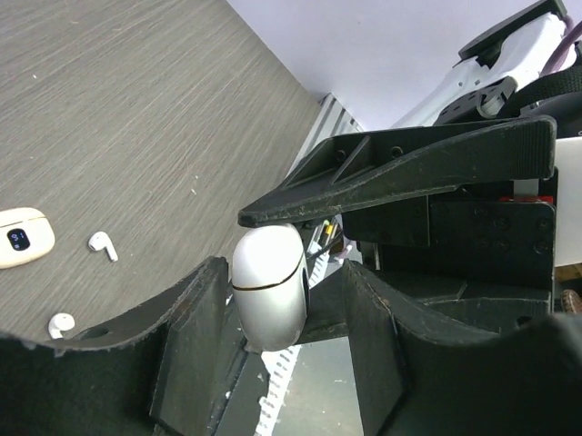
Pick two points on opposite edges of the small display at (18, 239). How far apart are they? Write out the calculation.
Actual size ≈ 1.8 cm
Edge pixels: (13, 229), (23, 249)
Apparent size = √((23 - 13)² + (249 - 229)²) = 22 px
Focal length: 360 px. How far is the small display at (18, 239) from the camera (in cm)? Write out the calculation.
Depth = focal length · actual size / apparent size = 360 · 1.8 / 22 = 29.5 cm
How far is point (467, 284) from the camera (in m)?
0.16
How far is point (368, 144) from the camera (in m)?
0.17
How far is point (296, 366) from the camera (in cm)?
44.0
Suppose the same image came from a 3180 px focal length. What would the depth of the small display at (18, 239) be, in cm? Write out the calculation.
Depth = focal length · actual size / apparent size = 3180 · 1.8 / 22 = 260.2 cm
